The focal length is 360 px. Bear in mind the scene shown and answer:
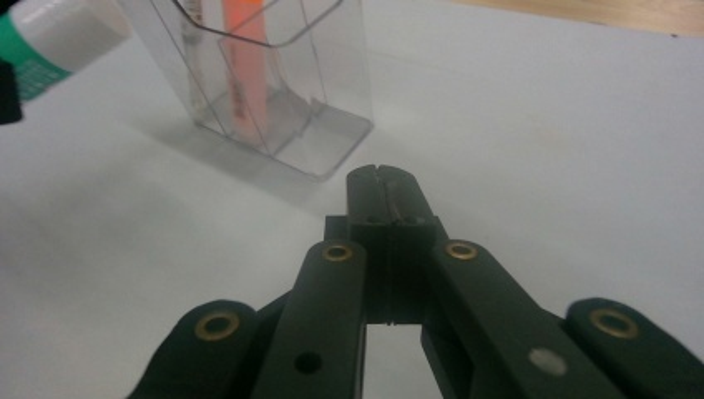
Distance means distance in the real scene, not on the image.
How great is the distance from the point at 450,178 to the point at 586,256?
75 millimetres

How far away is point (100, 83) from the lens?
31.6 centimetres

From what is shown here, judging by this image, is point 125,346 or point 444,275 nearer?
point 444,275

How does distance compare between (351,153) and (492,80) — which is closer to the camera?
(351,153)

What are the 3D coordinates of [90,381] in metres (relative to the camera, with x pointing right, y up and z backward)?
(-0.116, -0.081, -0.159)

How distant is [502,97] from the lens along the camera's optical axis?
0.24 metres

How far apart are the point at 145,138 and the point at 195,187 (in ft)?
0.24

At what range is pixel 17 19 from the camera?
123 mm

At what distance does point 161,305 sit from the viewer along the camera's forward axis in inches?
6.99

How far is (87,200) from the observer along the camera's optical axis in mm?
230

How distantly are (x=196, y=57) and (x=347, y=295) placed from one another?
0.581ft

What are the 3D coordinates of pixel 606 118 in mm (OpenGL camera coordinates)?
(155, 49, -217)

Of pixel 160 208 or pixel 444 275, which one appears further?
pixel 160 208

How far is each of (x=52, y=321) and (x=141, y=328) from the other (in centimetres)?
5.0

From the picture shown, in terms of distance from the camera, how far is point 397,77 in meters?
0.27

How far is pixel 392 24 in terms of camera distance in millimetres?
312

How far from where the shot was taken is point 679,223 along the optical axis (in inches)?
6.70
